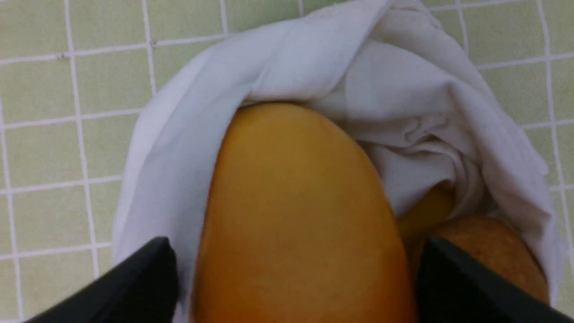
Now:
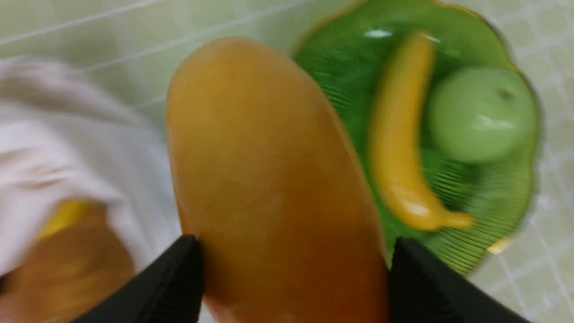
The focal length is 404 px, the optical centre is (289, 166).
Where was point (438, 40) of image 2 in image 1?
out of view
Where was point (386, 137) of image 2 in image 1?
out of view
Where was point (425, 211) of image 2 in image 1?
out of view
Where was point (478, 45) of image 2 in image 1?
out of view
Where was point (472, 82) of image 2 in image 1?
out of view
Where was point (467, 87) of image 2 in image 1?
out of view
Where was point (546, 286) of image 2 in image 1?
out of view
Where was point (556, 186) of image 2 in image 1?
out of view
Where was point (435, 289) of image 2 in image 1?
on the gripper
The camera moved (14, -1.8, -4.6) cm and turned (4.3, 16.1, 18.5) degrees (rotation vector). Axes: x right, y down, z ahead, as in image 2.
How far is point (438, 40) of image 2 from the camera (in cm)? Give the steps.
Same point in image 1: out of view, so can't triangulate
Estimated depth ≈ 35.9 cm
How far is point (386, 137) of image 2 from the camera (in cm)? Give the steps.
Same point in image 1: out of view, so can't triangulate
Estimated depth ≈ 32.8 cm
